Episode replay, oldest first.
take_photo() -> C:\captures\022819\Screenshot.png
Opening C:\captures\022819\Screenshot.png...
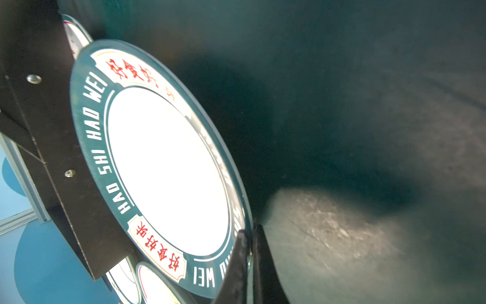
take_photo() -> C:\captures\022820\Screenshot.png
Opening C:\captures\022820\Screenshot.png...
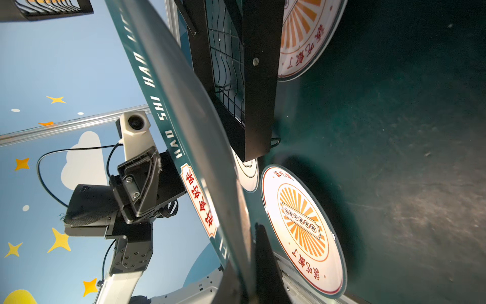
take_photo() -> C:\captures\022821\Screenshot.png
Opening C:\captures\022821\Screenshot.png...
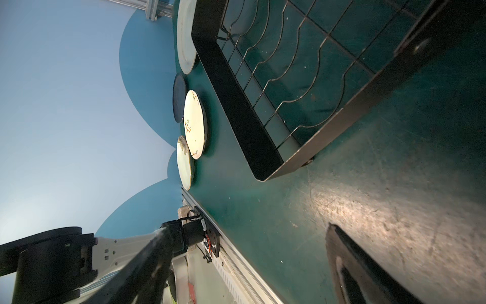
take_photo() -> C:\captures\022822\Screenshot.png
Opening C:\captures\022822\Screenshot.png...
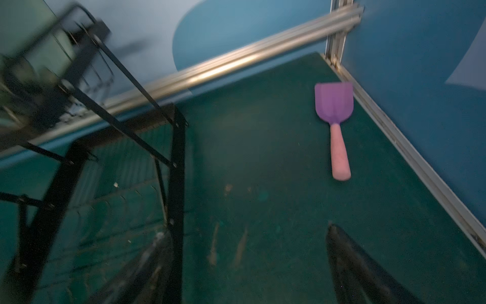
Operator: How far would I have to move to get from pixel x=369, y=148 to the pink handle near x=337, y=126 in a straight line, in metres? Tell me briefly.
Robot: Estimated: 0.061m.
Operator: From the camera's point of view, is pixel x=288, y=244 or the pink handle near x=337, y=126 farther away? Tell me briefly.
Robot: Looks like the pink handle near x=337, y=126.
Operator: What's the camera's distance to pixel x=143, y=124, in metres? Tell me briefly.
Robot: About 0.431m.
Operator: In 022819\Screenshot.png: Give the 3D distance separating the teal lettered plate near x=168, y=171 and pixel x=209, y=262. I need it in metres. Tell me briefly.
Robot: About 0.080m, straight-line.
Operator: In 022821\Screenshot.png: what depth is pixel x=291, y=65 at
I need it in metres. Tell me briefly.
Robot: 0.211m from the camera.
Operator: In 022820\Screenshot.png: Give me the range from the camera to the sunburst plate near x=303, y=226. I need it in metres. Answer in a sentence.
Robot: The camera is 0.291m from the sunburst plate near x=303, y=226.
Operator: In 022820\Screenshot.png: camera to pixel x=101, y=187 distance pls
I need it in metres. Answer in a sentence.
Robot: The depth is 0.263m.
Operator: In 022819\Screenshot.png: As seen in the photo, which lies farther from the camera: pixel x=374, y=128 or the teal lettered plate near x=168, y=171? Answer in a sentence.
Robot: My answer is the teal lettered plate near x=168, y=171.
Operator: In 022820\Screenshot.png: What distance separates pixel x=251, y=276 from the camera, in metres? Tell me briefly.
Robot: Maybe 0.063m.
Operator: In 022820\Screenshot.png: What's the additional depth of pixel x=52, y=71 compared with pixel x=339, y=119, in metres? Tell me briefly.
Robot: Roughly 0.385m farther from the camera.
